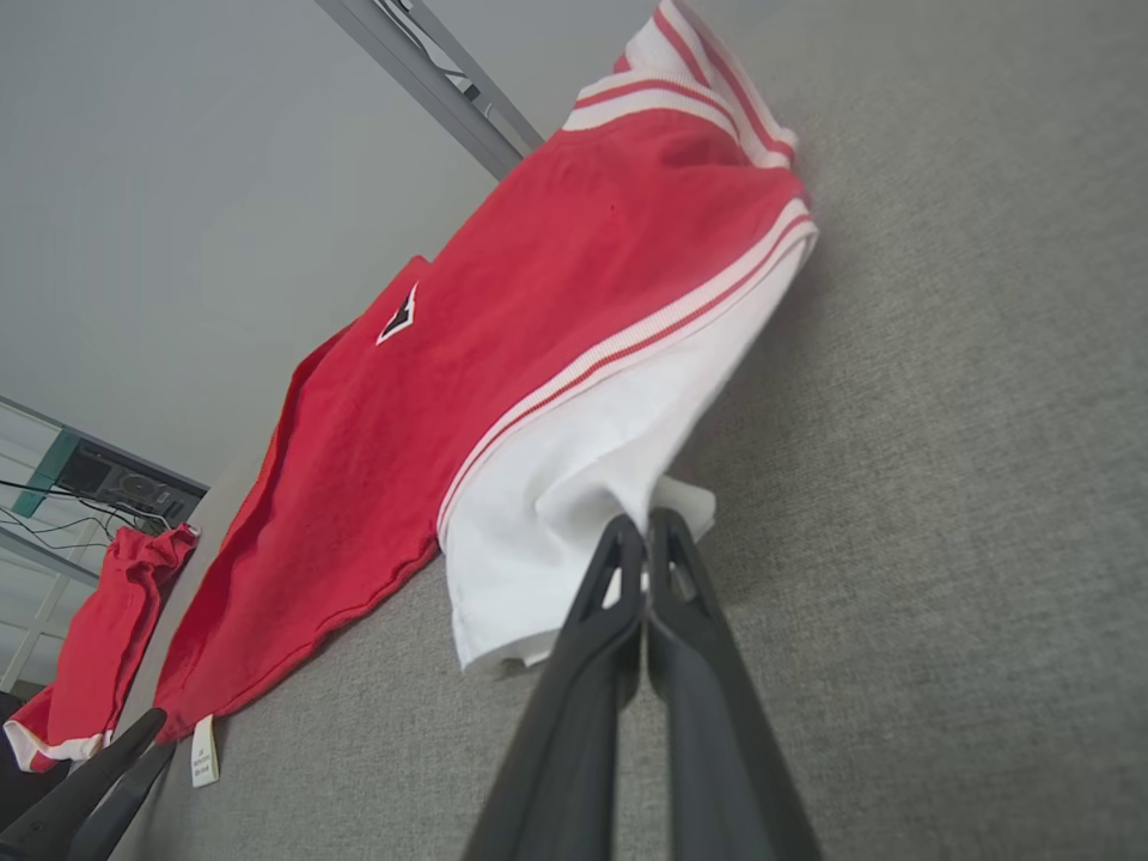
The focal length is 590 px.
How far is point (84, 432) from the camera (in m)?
1.039
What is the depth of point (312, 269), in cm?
77.0
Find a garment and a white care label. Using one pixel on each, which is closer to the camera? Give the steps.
Garment: pixel (61, 727), depth ≈ 42.9 cm
White care label: pixel (205, 757), depth ≈ 26.5 cm
Comparison: 26.5 < 42.9
Closer: white care label
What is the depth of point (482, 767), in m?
0.156
